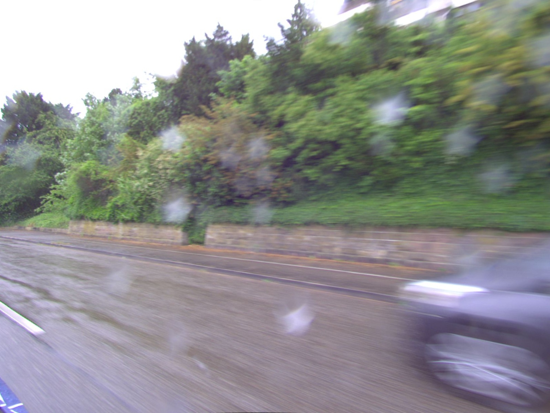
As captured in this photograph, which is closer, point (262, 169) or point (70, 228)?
point (262, 169)

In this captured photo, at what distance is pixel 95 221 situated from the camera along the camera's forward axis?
1940 centimetres

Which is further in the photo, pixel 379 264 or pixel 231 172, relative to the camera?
pixel 231 172

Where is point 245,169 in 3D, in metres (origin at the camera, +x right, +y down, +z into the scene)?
(-0.93, -1.14, 10.93)

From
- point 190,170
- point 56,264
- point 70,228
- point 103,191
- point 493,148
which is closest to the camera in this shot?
point 493,148

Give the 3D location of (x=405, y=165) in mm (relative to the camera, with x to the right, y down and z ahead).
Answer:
(3433, -1057, 9245)

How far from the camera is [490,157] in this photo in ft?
26.6

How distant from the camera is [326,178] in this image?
33.8 ft

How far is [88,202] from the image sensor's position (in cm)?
1984

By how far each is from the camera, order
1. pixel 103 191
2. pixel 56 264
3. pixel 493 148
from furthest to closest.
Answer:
1. pixel 103 191
2. pixel 56 264
3. pixel 493 148

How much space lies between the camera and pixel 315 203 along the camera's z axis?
10769 mm

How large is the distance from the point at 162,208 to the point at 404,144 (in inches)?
401

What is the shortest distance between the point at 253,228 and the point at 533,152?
25.2 feet

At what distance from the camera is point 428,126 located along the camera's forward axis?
34.3 ft

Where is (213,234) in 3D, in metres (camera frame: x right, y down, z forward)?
(-2.35, 1.05, 13.06)

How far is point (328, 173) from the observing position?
10.7m

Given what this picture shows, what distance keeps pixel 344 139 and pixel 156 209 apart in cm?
929

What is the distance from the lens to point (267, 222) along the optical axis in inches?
446

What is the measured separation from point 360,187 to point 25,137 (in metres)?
37.3

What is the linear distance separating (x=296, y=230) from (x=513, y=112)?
19.8 feet

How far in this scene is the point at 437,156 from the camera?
870cm

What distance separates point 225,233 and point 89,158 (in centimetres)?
1424
